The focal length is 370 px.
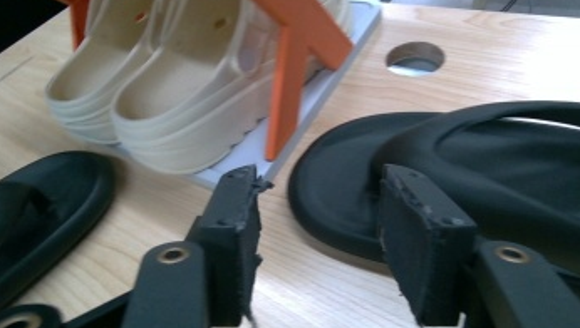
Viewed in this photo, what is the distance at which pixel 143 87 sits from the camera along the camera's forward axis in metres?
0.282

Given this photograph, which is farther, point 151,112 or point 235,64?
point 151,112

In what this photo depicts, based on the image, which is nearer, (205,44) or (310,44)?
(310,44)

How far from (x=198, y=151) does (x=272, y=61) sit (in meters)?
0.089

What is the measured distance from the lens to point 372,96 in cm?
30.3

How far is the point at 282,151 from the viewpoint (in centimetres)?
26.9

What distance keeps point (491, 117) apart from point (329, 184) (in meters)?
0.097

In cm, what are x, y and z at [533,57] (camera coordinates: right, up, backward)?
(19.6, 8.6, -29.3)

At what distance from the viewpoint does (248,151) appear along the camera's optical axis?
10.84 inches

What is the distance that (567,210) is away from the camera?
0.644 ft

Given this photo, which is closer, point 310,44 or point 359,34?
point 310,44

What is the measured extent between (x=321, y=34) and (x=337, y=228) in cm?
14.6

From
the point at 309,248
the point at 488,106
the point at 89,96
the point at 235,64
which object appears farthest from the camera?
the point at 89,96

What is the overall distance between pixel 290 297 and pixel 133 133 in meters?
0.147

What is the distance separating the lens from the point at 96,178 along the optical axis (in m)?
0.282

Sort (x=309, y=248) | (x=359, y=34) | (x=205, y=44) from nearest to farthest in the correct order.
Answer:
(x=309, y=248) → (x=205, y=44) → (x=359, y=34)

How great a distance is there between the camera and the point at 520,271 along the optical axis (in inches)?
2.50

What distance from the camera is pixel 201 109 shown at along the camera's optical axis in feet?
0.809

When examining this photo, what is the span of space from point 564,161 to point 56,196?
34.7 centimetres

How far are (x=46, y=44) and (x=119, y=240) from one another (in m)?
0.395

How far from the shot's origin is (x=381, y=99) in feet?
0.979

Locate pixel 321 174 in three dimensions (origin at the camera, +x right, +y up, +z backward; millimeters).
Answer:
(20, -7, -235)

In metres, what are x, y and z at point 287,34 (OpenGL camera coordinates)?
(-0.002, 0.082, -0.234)
